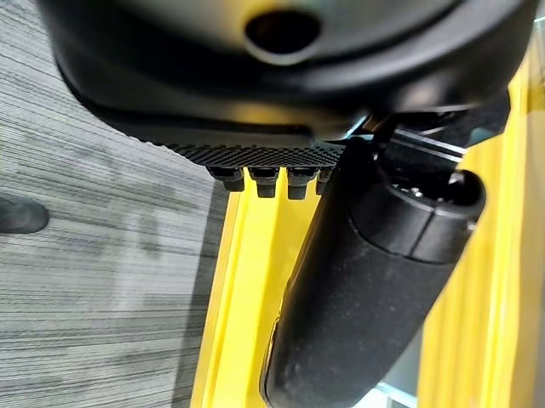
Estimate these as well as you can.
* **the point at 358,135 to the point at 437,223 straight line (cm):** 3
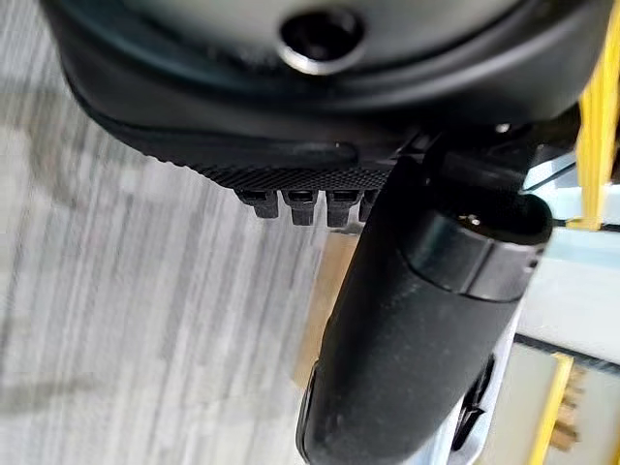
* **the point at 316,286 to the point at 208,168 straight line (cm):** 86
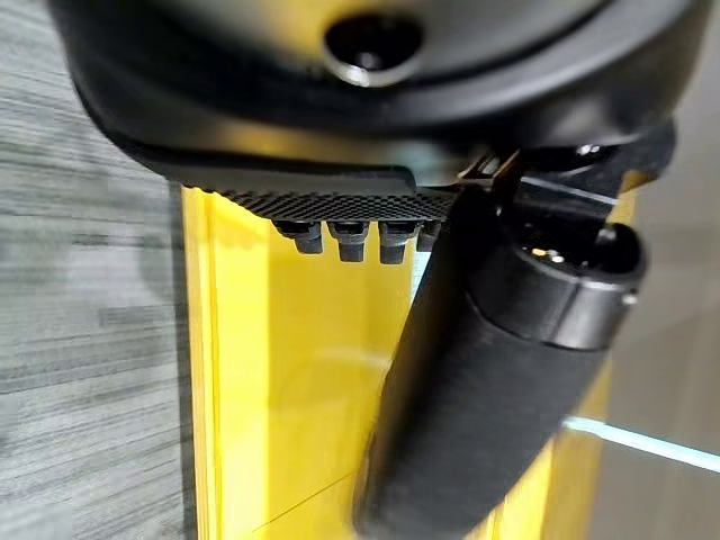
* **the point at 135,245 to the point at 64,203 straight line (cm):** 10
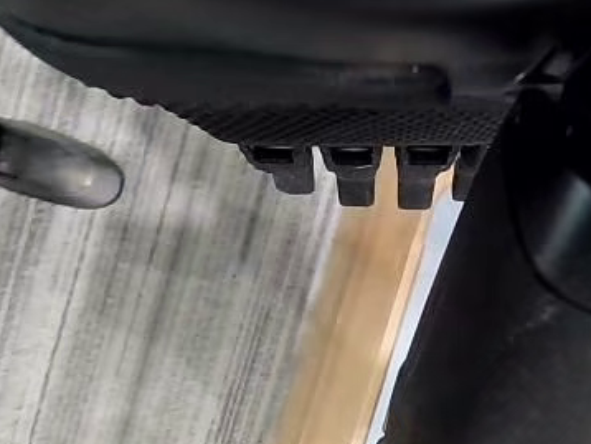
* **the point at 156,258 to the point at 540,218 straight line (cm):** 55
